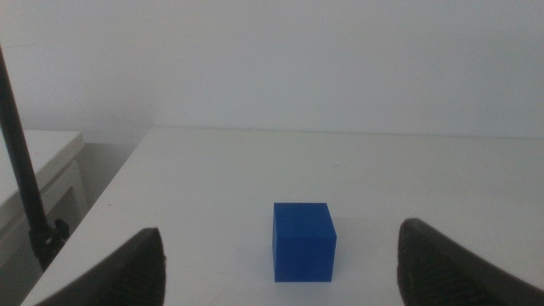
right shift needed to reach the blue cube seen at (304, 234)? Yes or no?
yes

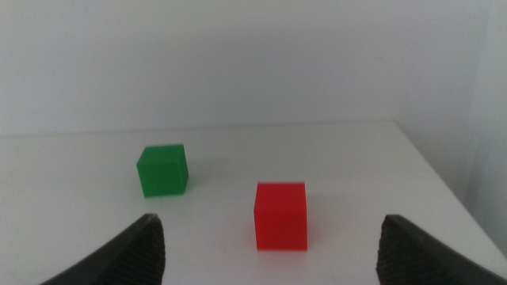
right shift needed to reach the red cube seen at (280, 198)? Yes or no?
yes

